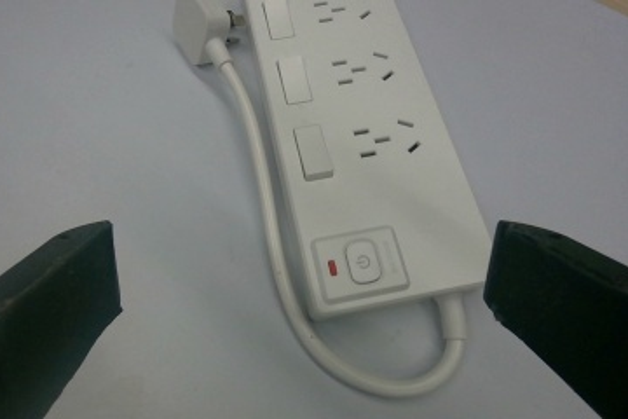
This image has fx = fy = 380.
How long is the power button seen at (363, 259), as best you can tell? Answer: Probably 2.0 centimeters.
Of the white plug seen at (199, 27) and the power button seen at (363, 259), which sits deeper in the scene? Answer: It would be the white plug.
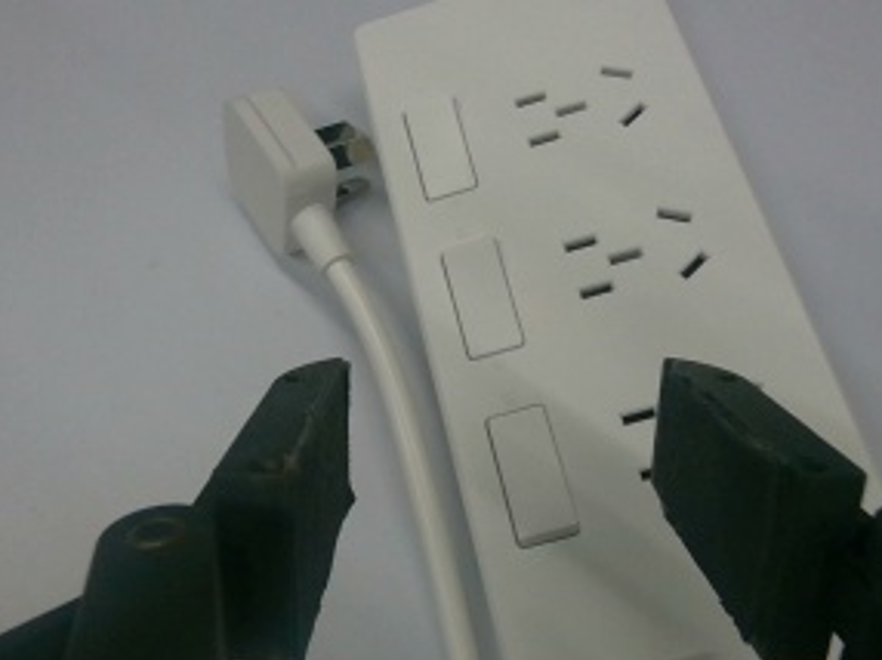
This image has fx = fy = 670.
How long is the rectangular white rocker switch seen at (525, 473), as best you can tell? Answer: Probably 2.9 centimeters.
